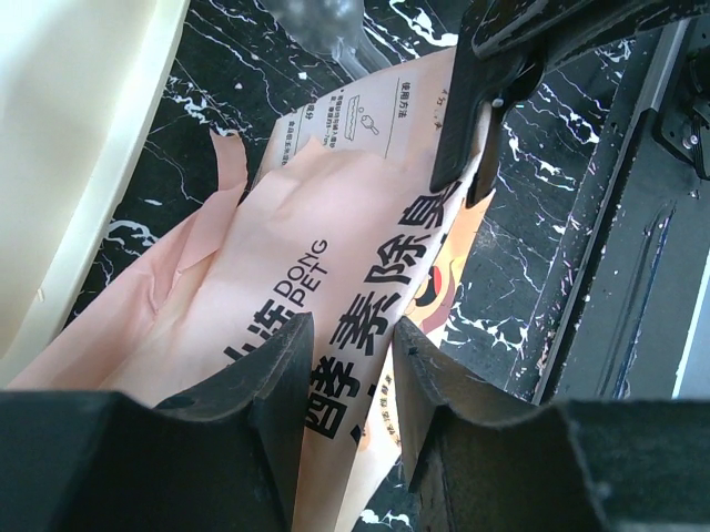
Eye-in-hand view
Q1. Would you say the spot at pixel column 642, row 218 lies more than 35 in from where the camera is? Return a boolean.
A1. false

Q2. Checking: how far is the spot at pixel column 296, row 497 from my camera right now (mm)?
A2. 132 mm

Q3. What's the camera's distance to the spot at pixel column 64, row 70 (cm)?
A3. 15.4 cm

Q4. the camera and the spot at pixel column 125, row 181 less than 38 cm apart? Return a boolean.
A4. true

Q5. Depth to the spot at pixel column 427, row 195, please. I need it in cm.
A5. 17.3 cm

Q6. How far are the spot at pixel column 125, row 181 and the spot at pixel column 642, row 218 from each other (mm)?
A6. 441 mm

